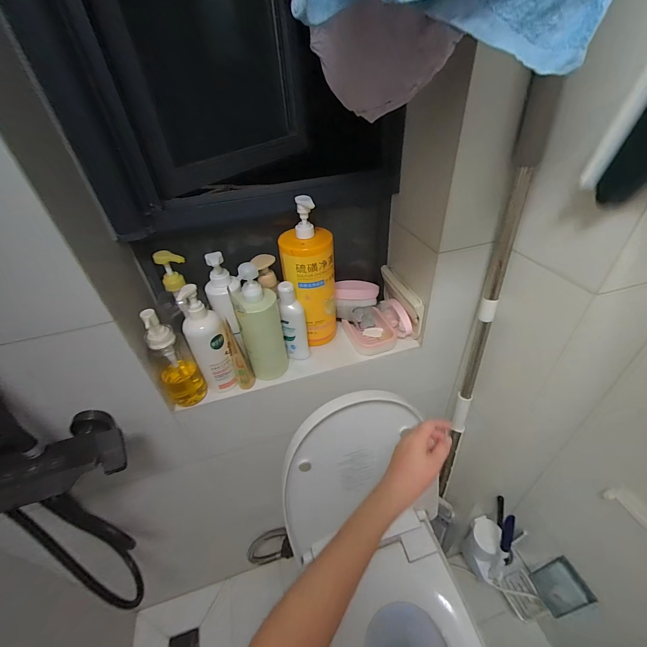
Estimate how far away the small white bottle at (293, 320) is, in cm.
64.1
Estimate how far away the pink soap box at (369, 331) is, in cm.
71.4
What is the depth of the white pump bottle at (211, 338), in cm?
57.0
